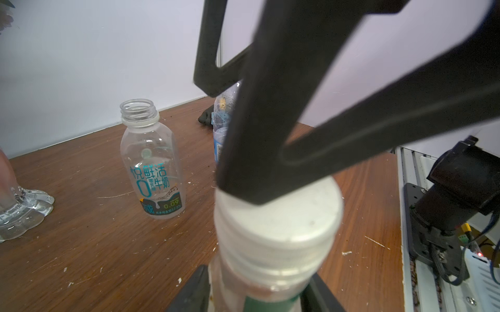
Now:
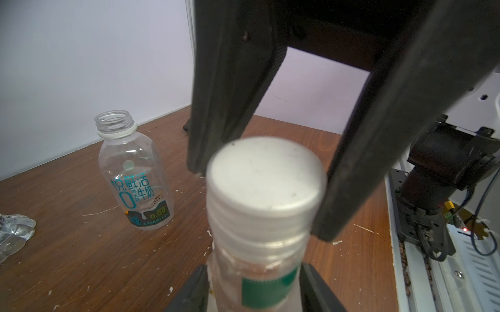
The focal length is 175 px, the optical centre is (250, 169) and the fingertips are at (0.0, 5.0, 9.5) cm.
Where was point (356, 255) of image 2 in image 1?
[365, 268]
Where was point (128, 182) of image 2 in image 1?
[146, 171]
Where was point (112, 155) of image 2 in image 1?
[133, 143]
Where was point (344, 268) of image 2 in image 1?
[352, 280]
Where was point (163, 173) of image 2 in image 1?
[179, 164]
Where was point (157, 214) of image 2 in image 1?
[171, 204]
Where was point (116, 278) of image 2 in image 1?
[127, 262]
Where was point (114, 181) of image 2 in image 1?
[133, 169]
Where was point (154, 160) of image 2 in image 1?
[172, 151]
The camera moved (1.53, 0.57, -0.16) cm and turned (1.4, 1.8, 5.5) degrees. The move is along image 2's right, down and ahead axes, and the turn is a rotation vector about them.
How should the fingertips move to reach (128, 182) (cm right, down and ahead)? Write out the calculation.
Same point in image 1: (146, 171)
Lens distortion: small
Corrected for the turn = (146, 171) rotated by (-1.4, -1.8, -5.5) degrees = (139, 186)
Disparity in x = 139 - 128 = 11 px
Pixels from centre = 139 - 250 = -111 px
Depth = (focal length × move right - pixels from centre × move ahead) / disparity = (175 × 1.53 - (-111) × (-0.16)) / 11 = (267.75 - 17.76) / 11 = 249.99 / 11 = 22.7 cm
Right of the camera ≈ -15.8 cm
Down from the camera ≈ 1.5 cm
Offset = (right, down, depth) - fingertips = (-15.8, 1.5, 22.7) - (0.0, 5.0, 9.5) = (-15.8, -3.5, 13.2) cm
Between the fingers? no
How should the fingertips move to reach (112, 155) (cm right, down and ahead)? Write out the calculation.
Same point in image 1: (133, 143)
Lens distortion: small, but non-square pixels can throw off triangulation
Depth by eye ≈ 20.6 cm
Right of the camera = (x - centre x) × depth / focal length = (112 - 250) × 20.6 / 175 = -16.2 cm
Down from the camera = (y - centre y) × depth / focal length = (155 - 169) × 20.6 / 175 = -1.6 cm
Offset = (right, down, depth) - fingertips = (-16.2, -1.6, 20.6) - (0.0, 5.0, 9.5) = (-16.2, -6.6, 11.1) cm
Between the fingers? no
